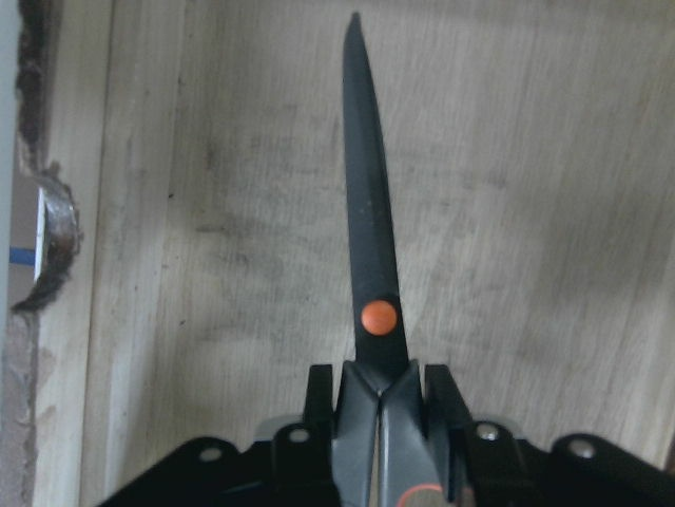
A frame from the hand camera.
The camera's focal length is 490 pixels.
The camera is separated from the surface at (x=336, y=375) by 20.5 centimetres.
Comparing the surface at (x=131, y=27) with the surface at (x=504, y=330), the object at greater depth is the surface at (x=504, y=330).
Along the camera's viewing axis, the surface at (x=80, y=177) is 15.0 centimetres out.
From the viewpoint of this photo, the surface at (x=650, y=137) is 19.1 centimetres away.
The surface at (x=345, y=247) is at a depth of 19.8 centimetres.
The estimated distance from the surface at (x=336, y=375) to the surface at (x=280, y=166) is 8.9 centimetres.
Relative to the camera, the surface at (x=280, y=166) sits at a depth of 19.1 centimetres.
